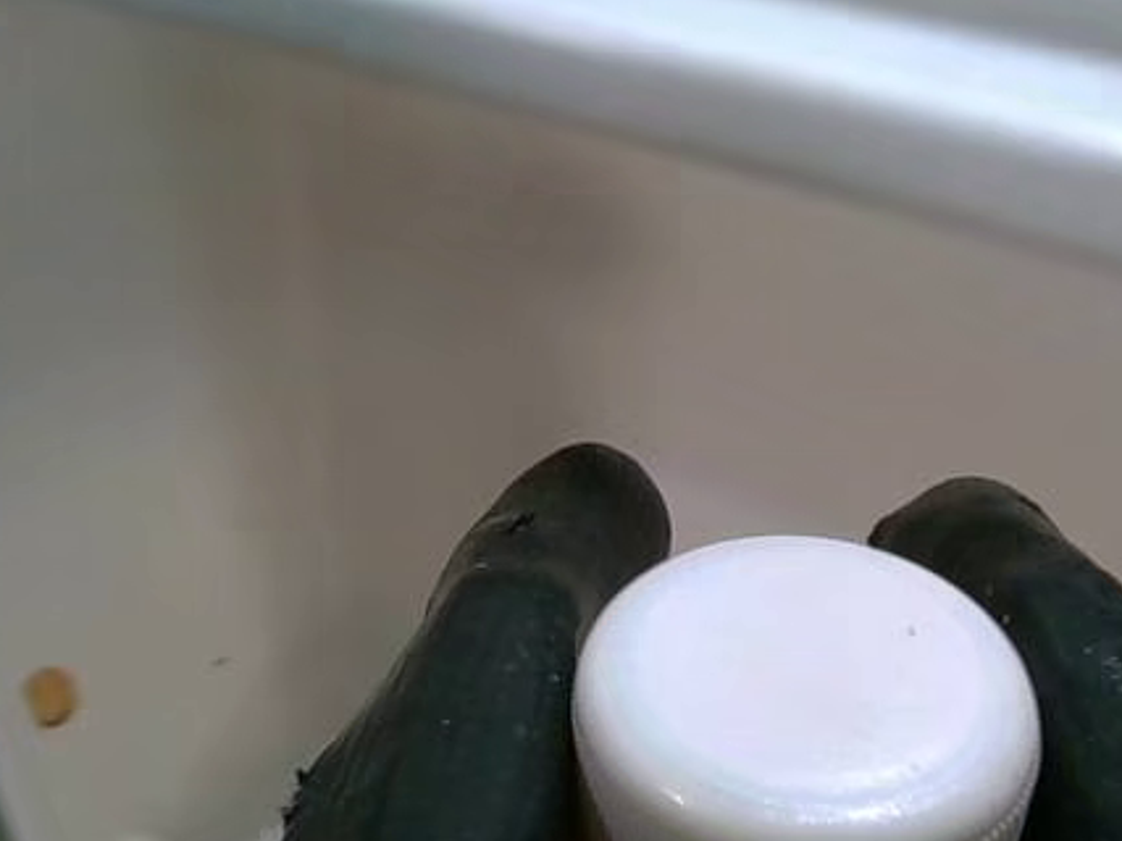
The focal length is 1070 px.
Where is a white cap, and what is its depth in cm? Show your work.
Position in the image: (805, 718)
Opposite edges: (584, 785), (1031, 785)
Size in the image = 1031 - 584 = 447 px
Real size: about 2.5 cm
Distance from the camera = focal length * real size / size in the image = 1070 * 2.5 / 447 = 6.0 cm
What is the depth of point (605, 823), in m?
0.06
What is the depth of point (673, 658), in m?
0.06
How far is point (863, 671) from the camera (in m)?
0.06
